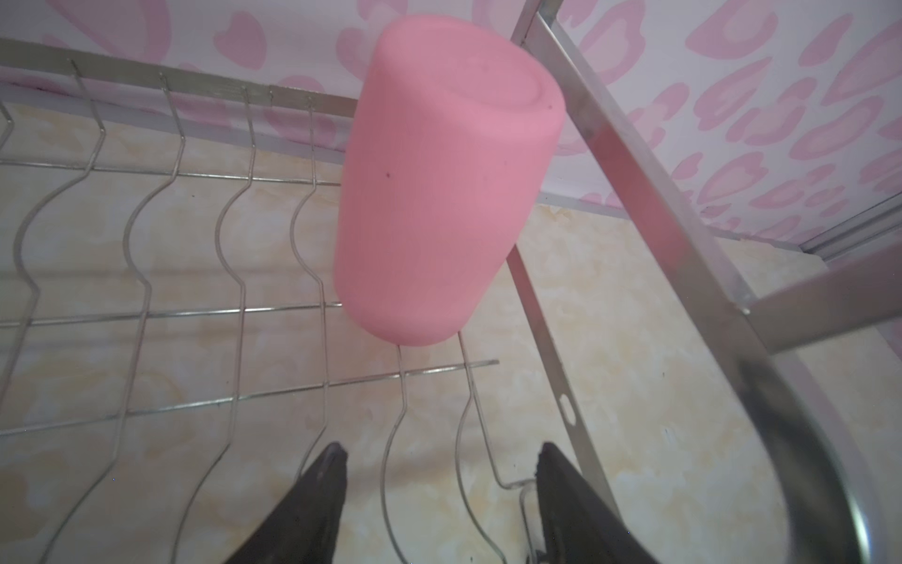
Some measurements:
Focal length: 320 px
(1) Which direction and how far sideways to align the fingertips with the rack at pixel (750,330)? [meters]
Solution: Approximately 0.078 m to the right.
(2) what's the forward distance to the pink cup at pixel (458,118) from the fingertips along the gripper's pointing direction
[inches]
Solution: Roughly 1.1 in.
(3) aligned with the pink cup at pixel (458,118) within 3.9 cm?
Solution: no
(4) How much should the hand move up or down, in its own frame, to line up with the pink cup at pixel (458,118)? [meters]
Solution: You'd move 0.086 m up.
